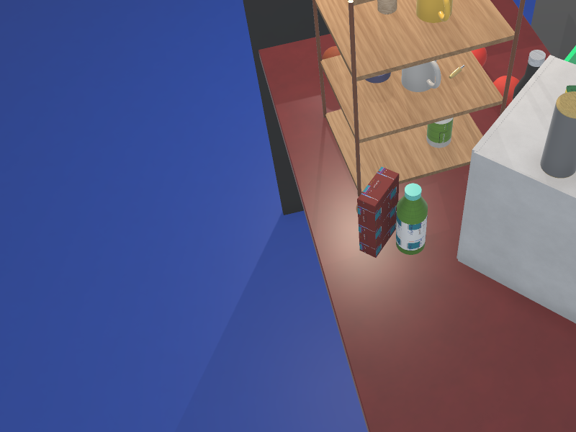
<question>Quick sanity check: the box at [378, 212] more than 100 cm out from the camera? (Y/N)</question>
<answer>Y</answer>
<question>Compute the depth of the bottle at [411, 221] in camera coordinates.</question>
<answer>129 cm</answer>
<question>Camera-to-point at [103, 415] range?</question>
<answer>210 cm</answer>
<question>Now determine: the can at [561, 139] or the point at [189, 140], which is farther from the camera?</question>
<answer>the point at [189, 140]</answer>
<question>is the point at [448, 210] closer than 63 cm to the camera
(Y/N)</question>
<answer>N</answer>
